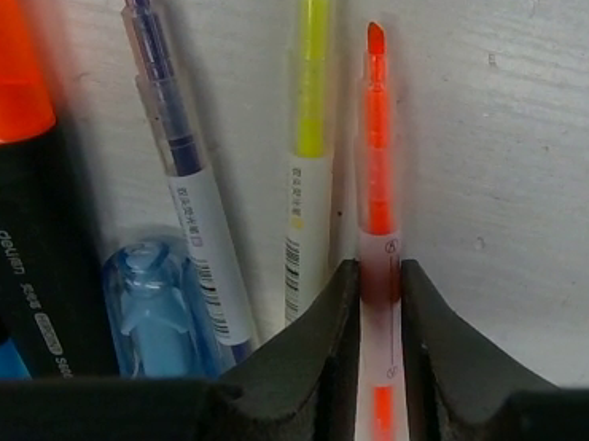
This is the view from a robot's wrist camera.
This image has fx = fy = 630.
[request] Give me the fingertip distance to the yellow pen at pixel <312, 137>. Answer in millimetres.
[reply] ~37 millimeters
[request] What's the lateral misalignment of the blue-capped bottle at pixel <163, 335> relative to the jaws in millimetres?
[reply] Left by 52 millimeters
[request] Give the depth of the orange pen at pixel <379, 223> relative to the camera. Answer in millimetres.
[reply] ~141 millimeters
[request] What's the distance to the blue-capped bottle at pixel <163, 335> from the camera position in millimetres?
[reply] ~150 millimeters
